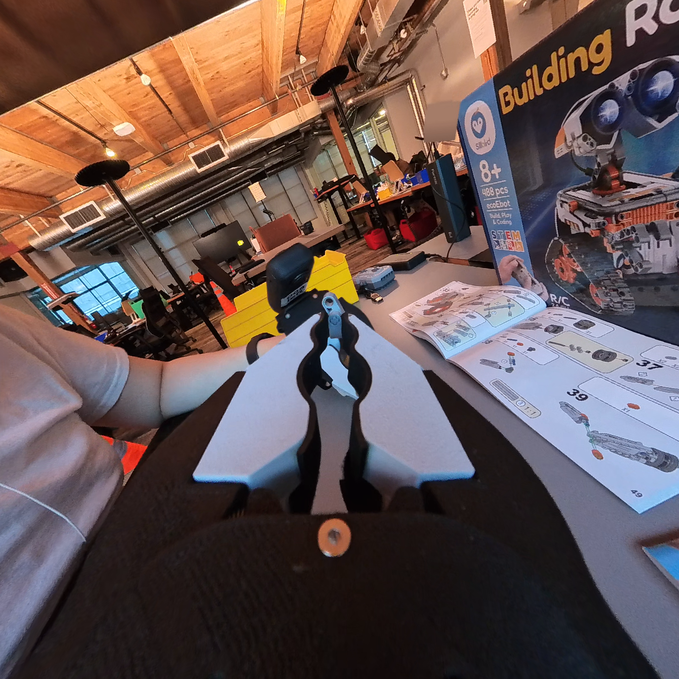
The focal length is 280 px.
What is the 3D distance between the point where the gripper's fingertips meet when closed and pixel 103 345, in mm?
442

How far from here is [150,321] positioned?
3192 millimetres

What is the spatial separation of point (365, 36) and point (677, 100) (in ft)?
23.132

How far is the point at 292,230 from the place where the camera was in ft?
9.544

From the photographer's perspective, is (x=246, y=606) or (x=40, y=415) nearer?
(x=246, y=606)

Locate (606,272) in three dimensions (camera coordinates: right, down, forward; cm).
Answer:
(21.3, -5.3, 22.7)

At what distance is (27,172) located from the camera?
4564 millimetres

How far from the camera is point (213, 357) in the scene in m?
0.468

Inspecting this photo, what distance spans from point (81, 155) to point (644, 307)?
7395mm

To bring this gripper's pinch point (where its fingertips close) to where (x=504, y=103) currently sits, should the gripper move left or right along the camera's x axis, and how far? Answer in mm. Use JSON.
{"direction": "right", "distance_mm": 137}

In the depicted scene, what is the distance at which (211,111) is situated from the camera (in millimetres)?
4904

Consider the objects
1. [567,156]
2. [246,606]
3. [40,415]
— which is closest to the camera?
[246,606]

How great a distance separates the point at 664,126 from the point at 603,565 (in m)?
0.229

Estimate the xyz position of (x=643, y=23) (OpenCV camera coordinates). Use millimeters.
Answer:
(153, -159, 143)

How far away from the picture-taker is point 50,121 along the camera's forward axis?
385.8 cm

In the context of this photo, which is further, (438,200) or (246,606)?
(438,200)

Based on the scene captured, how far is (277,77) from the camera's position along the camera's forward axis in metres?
4.766

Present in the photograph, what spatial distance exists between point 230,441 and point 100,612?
0.033 m

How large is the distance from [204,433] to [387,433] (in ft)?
0.156

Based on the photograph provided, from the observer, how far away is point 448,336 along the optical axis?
1.047 feet

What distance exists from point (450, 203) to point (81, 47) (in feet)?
9.577

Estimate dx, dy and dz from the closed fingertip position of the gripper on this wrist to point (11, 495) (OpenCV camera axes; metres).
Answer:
(-0.271, 0.143, 0.084)

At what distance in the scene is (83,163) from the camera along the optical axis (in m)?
4.999

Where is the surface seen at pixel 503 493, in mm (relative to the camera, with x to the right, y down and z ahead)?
(35, 33, 61)

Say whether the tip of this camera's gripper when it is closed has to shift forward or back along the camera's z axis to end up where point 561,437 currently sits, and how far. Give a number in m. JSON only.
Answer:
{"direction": "forward", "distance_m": 0.037}

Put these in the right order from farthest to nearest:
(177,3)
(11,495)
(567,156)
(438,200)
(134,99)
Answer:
1. (134,99)
2. (177,3)
3. (438,200)
4. (11,495)
5. (567,156)

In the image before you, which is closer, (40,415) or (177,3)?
(40,415)
